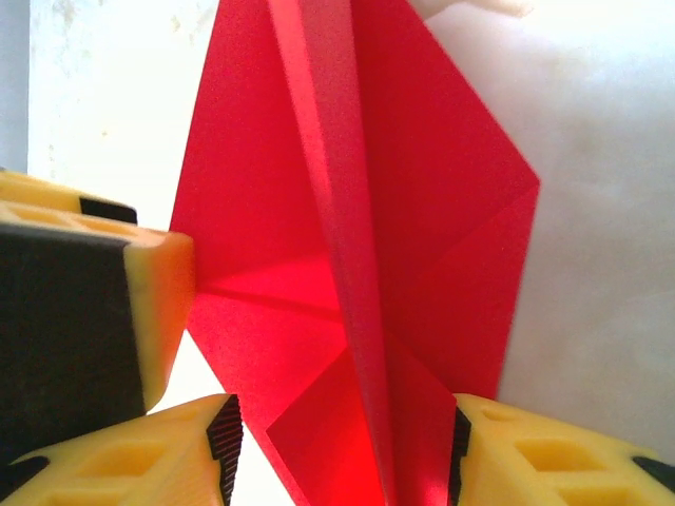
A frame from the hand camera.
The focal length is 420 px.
The paper @ x=422, y=232 and point x=638, y=376: which one is nearer to the camera?
point x=638, y=376

Report the depth value at point x=600, y=358. Answer in inches.
approximately 3.0 inches

At what distance from the camera does point x=364, y=442 appear, in inches?
approximately 4.1 inches

